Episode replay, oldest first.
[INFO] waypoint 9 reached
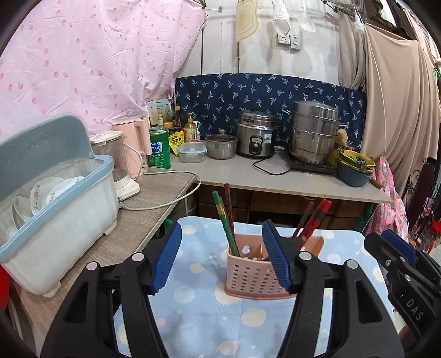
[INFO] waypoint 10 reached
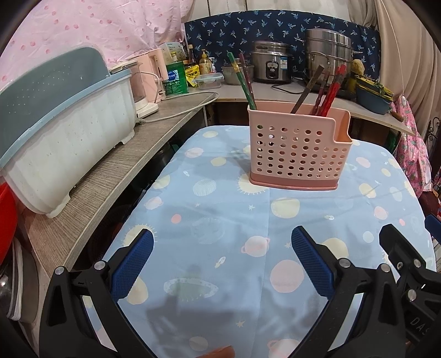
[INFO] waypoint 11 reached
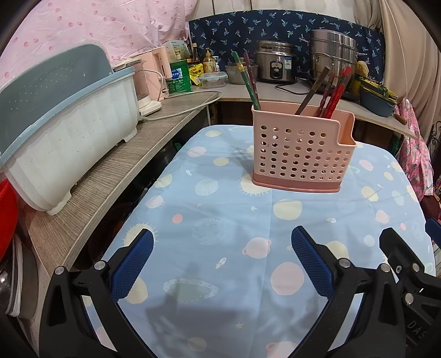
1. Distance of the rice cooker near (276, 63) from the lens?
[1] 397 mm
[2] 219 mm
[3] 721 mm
3
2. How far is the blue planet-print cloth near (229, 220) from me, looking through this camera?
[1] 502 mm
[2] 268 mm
2
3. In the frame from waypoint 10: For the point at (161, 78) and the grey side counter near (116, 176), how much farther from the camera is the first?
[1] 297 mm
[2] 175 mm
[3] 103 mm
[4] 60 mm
1
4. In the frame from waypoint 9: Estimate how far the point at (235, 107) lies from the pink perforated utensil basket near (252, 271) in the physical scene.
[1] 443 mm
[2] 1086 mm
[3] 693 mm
2
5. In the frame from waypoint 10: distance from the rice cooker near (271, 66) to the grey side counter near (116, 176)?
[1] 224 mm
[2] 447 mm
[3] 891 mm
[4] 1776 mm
3
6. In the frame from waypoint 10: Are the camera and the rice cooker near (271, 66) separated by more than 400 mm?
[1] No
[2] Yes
2
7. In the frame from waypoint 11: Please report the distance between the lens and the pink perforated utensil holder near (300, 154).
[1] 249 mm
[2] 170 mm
1
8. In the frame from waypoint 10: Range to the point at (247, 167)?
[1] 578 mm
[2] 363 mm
2
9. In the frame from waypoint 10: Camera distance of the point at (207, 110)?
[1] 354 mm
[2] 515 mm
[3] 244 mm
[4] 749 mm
4
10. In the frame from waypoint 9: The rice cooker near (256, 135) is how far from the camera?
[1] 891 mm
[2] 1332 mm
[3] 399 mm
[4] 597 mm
1
